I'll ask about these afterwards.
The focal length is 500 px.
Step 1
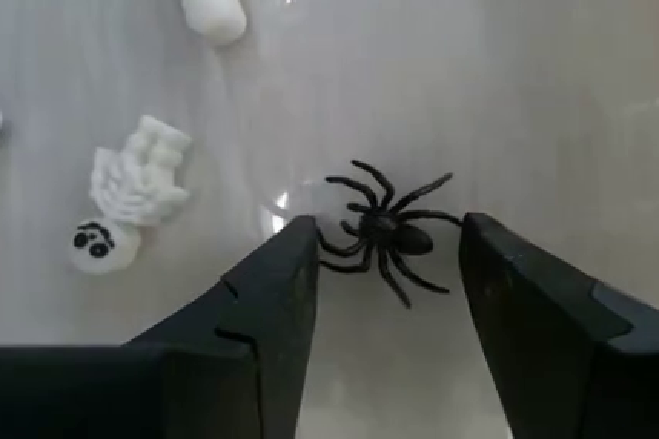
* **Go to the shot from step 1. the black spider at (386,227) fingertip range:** 0.006 metres
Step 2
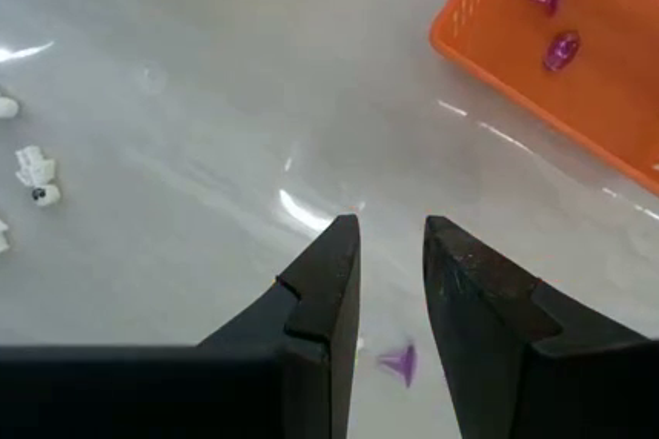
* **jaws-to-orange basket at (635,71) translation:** right: 0.143 metres / up: 0.007 metres / forward: 0.175 metres
